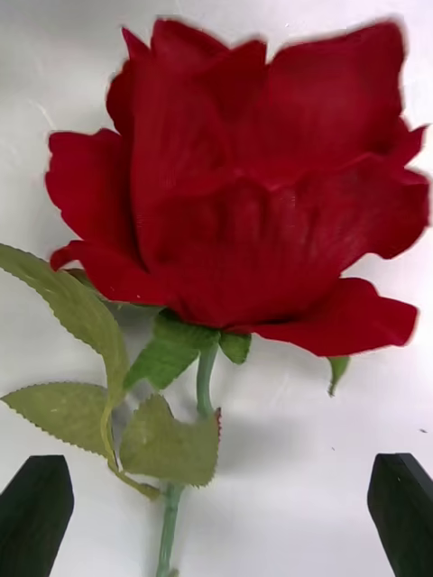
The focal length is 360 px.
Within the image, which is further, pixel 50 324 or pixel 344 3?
pixel 50 324

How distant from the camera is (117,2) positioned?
0.359 ft

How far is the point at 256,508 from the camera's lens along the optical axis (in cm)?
14.3

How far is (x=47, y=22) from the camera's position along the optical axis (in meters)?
0.113

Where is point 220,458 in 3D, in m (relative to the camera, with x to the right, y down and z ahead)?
(0.003, 0.067, 0.140)

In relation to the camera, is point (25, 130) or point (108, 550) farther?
point (108, 550)

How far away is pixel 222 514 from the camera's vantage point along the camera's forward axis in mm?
145

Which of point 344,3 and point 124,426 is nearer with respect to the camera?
point 344,3

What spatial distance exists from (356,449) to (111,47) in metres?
0.164

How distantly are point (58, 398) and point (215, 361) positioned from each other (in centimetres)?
6.5

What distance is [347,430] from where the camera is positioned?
0.131m

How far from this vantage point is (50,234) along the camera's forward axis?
0.128 meters

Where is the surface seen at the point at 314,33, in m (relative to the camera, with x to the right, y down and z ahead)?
(0.031, -0.077, 0.105)

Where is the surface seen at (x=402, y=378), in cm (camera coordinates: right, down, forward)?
(6.7, 3.1, 12.4)

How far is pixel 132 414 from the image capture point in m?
0.138

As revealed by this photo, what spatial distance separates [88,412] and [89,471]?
0.100 feet

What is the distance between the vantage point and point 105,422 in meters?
0.135

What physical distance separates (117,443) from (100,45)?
0.143 metres

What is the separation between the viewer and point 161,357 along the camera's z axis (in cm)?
10.3

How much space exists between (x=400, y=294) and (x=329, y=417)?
51 mm

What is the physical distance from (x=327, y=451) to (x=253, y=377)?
1.61 inches
